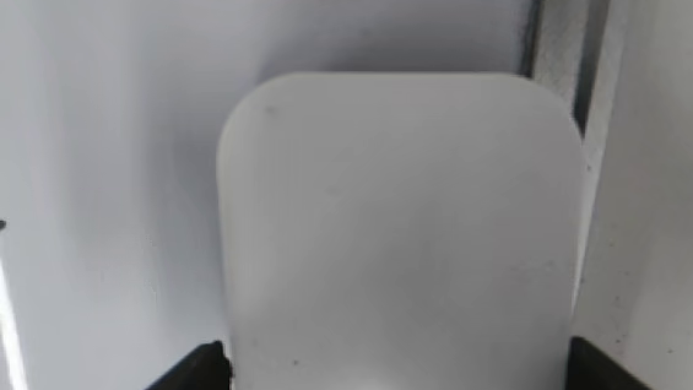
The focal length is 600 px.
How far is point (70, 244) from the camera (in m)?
0.139
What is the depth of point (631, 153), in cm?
13.8
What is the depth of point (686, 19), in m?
0.128
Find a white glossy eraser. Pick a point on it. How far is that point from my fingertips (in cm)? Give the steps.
Where the fingertips would meet: pixel (389, 380), depth ≈ 12.1 cm
White glossy eraser: pixel (399, 288), depth ≈ 10.1 cm
Forward = object depth - fingertip depth = 10.1 - 12.1 = -2.0 cm
Right of the fingertips ≈ 0.2 cm
Down from the fingertips ≈ -2.0 cm
Distance = sqrt(forward^2 + right^2 + down^2) = sqrt((-2.0)^2 + 0.2^2 + (-2.0)^2) = 2.8 cm
